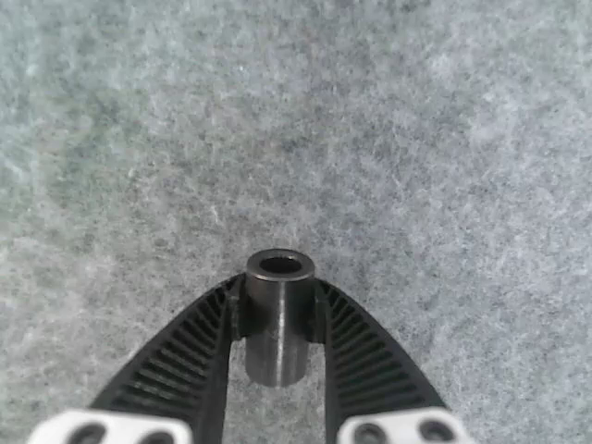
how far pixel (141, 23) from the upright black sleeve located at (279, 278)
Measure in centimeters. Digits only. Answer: 8.9
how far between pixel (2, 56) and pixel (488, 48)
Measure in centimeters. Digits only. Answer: 15.1
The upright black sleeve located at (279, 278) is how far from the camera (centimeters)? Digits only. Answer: 10.8
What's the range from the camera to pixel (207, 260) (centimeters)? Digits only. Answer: 13.2
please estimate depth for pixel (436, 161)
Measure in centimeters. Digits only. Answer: 13.7
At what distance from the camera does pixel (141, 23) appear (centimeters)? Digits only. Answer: 12.7
